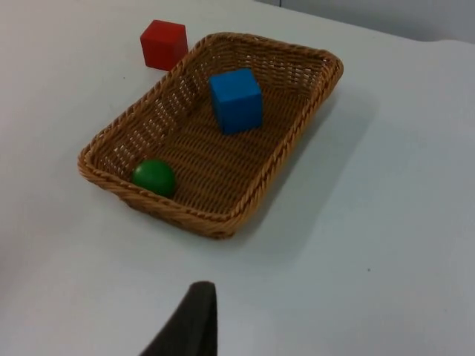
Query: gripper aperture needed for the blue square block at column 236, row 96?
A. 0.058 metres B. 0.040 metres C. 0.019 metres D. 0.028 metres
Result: A
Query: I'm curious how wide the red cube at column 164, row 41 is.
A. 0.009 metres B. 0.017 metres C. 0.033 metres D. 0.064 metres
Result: D
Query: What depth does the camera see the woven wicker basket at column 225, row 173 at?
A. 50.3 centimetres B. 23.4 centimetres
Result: A
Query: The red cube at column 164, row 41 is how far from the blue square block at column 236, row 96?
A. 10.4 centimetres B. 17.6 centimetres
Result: B
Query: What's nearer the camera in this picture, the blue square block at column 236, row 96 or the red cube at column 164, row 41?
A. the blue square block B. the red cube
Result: A
